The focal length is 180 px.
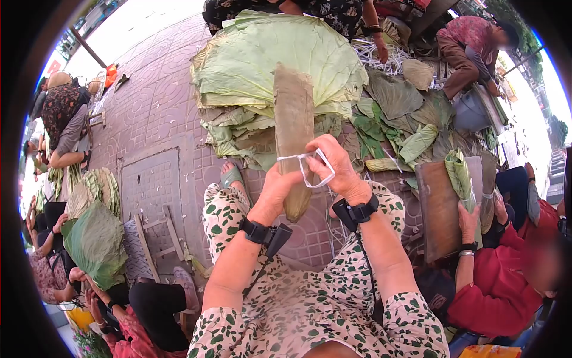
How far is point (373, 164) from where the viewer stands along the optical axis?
2.566 ft

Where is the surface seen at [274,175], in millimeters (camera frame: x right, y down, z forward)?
(-49, -24, 351)

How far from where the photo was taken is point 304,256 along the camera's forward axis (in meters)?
0.739

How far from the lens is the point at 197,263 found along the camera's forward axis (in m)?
0.703

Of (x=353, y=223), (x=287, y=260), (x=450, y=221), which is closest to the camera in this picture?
(x=353, y=223)

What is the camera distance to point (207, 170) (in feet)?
2.486

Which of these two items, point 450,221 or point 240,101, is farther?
point 450,221

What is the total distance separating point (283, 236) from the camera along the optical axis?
342 millimetres

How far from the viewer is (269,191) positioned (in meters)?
0.324

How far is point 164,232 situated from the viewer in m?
0.716

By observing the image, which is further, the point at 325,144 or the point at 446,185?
the point at 446,185

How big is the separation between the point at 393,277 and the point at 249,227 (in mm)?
285

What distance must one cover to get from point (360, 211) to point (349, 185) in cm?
5.3

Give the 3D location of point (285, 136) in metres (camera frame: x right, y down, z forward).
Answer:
(-0.027, -0.096, 0.339)

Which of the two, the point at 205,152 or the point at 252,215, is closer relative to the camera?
the point at 252,215

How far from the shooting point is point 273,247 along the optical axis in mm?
344

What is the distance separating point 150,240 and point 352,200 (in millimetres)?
986

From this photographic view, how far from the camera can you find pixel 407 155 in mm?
753

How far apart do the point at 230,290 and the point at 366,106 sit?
38.90 inches

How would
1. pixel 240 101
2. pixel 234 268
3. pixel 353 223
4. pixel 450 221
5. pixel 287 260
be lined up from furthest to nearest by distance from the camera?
pixel 287 260
pixel 450 221
pixel 240 101
pixel 353 223
pixel 234 268

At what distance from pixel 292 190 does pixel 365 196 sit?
0.137 m

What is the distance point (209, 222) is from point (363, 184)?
0.309m

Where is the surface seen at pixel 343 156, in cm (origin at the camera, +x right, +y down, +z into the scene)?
(7.7, -5.4, 31.8)
